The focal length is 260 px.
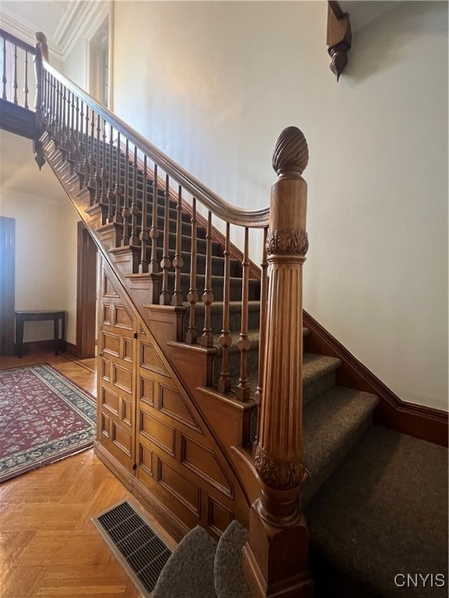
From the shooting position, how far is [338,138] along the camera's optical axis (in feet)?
5.81

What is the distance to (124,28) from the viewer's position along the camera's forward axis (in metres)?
3.56

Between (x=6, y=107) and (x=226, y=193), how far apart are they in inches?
98.8

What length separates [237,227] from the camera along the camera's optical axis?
94.2 inches

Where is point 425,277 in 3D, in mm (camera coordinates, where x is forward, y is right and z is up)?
(1465, 1120, 120)

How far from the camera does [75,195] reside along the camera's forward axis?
2225mm

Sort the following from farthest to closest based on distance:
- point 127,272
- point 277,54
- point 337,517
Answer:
point 277,54 > point 127,272 > point 337,517

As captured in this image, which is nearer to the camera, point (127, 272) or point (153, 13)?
point (127, 272)

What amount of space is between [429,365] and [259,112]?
224 centimetres

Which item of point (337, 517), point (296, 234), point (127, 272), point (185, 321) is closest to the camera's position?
point (296, 234)

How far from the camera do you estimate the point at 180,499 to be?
1.32 m

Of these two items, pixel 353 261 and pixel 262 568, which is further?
pixel 353 261

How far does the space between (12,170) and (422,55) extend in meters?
4.66

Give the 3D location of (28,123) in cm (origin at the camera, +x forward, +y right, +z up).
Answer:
(287, -214, 192)

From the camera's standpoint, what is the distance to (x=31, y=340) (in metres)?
4.65

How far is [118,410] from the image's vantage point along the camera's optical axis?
1.78 metres

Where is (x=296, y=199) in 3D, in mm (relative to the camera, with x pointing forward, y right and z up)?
(747, 205, 283)

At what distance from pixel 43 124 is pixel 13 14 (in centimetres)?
337

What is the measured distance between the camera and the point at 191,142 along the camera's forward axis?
2.76m

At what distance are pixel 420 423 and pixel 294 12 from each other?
9.59 feet

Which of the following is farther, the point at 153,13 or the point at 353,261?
the point at 153,13

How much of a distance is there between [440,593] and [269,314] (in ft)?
2.85

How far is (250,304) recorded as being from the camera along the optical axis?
1864 millimetres
